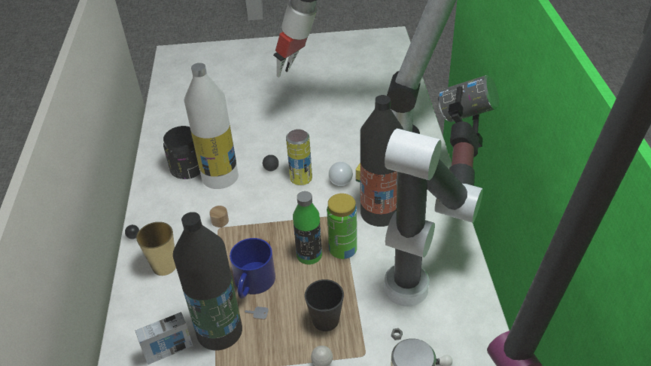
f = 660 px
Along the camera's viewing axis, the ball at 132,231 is 4.7 ft out.
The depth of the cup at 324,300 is 4.2 ft.
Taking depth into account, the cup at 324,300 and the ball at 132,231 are 1.5 ft apart.
